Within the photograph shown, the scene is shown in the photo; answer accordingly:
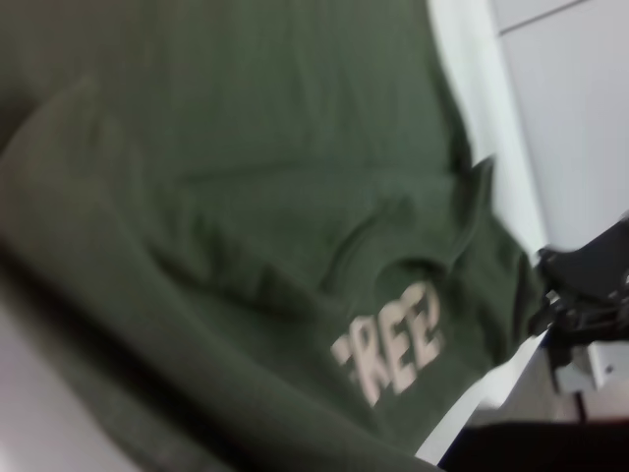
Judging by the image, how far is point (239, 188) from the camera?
284 mm

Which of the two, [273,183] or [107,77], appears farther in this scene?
[273,183]

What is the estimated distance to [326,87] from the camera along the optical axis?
0.390 meters

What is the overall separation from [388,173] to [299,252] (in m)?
0.143

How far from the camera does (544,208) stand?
87.3 cm

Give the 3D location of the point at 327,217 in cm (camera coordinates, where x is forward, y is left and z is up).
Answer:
(34.5, -1.2, 1.3)

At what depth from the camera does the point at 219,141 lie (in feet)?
0.926

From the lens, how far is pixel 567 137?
84.1cm

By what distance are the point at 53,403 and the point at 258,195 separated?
0.144 m

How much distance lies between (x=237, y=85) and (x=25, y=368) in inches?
7.05

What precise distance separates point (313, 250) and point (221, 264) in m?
0.084

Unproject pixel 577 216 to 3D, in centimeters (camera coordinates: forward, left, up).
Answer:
(85.4, -38.1, 3.2)

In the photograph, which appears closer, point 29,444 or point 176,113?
point 29,444

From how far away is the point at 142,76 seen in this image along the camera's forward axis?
0.247 metres

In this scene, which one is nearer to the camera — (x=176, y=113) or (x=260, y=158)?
(x=176, y=113)

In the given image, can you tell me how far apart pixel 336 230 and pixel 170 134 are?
0.130 metres

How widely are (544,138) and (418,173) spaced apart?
0.450 metres

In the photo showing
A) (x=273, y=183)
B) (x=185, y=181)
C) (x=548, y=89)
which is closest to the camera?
(x=185, y=181)

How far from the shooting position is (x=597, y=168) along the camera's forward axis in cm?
83.1

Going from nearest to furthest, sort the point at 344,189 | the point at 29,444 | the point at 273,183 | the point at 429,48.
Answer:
the point at 29,444 < the point at 273,183 < the point at 344,189 < the point at 429,48

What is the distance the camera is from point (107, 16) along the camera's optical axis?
0.237 meters

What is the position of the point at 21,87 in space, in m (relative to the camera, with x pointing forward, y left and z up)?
(0.197, 0.093, 0.050)

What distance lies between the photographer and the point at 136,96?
24.2 centimetres
